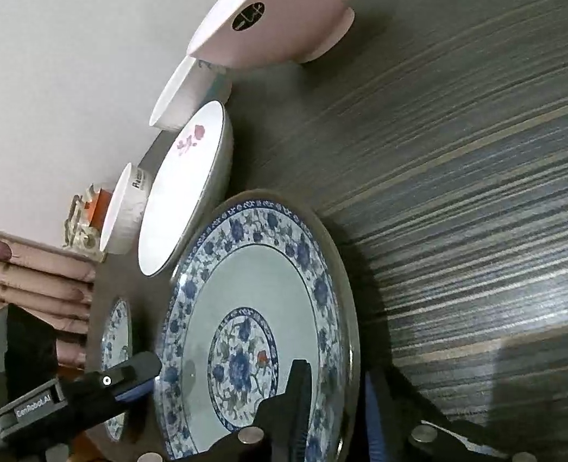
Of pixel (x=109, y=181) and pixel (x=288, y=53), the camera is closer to pixel (x=288, y=53).
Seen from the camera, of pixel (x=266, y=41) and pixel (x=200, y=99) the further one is pixel (x=200, y=99).
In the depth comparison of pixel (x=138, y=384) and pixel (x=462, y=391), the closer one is pixel (x=462, y=391).
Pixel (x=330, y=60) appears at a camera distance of 21.5 cm.
